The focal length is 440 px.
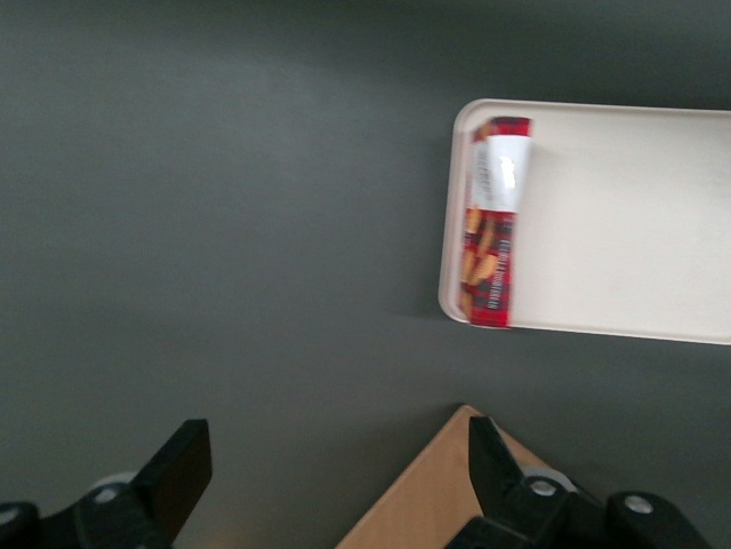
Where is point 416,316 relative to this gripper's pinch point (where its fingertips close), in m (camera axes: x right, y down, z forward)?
(0.072, -0.007, 0.397)

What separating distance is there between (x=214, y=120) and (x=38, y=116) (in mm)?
236

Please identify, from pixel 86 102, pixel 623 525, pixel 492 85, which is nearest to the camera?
pixel 623 525

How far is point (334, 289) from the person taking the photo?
0.565 metres

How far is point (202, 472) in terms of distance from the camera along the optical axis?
0.142 meters

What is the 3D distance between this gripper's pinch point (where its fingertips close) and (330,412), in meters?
0.447

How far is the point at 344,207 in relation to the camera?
0.548 meters

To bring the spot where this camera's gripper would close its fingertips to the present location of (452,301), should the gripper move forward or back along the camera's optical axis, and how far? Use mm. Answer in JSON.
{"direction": "forward", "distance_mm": 386}

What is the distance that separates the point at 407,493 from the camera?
0.541 meters

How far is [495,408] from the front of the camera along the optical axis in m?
0.569

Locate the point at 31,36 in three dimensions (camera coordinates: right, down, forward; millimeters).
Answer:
(-420, -304, 552)

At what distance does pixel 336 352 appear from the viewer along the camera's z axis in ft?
1.895

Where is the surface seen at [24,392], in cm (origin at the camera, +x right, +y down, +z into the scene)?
(-49.5, 16.1, 63.4)

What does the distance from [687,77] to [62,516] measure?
63.8 cm

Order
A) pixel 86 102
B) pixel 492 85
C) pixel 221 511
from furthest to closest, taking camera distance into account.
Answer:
1. pixel 221 511
2. pixel 86 102
3. pixel 492 85

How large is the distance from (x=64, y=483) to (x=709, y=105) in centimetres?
97.7

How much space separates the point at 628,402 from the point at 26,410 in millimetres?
826

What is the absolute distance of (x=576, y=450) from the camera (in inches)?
22.28

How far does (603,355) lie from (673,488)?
19.8 cm

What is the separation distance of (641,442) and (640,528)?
57.2cm

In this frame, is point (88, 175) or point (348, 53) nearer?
point (348, 53)

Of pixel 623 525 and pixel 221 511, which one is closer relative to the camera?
pixel 623 525

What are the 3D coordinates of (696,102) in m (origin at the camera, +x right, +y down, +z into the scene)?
(0.365, -0.198, 0.491)

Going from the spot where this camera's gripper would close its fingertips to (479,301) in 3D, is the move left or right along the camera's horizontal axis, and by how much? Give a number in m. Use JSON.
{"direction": "right", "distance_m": 0.130}

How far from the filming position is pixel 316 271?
22.19 inches

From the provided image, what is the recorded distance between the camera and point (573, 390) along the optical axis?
1.820 feet
